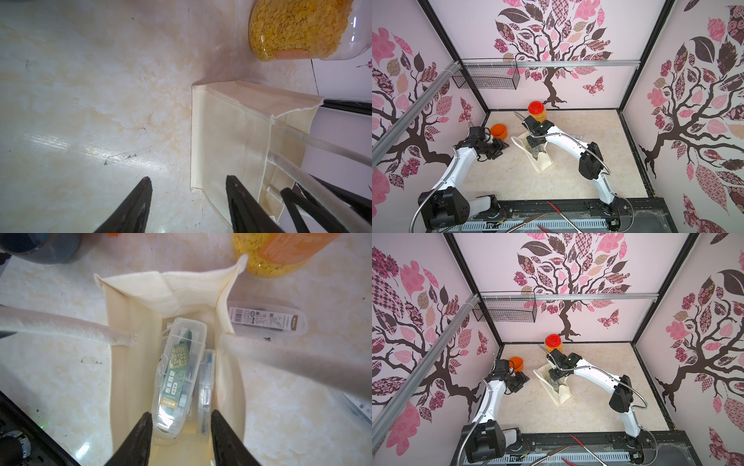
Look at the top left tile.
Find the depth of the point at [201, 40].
approx. 230 mm
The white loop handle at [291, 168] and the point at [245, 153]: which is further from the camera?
the point at [245, 153]
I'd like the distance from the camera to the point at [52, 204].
approx. 171 mm
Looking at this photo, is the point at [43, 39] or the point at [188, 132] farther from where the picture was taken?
the point at [188, 132]
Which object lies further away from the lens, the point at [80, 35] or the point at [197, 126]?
the point at [197, 126]
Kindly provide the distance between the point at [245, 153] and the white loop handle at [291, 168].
approx. 52 mm
